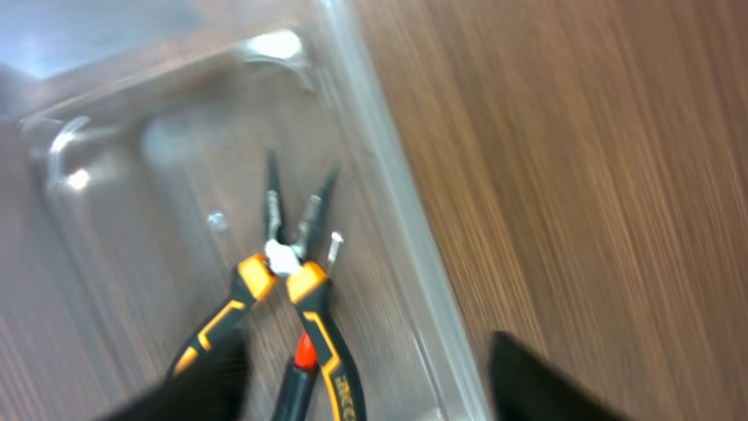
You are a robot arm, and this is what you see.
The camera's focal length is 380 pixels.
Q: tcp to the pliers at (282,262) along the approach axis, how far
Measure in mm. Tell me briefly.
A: I'd say 88mm.
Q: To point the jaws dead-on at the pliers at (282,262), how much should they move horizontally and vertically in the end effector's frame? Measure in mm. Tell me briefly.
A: Shift 44mm to the left and 31mm down.
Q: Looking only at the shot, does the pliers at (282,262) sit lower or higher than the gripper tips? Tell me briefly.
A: The pliers at (282,262) is higher in the shot.
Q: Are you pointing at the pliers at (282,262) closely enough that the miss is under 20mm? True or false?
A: false
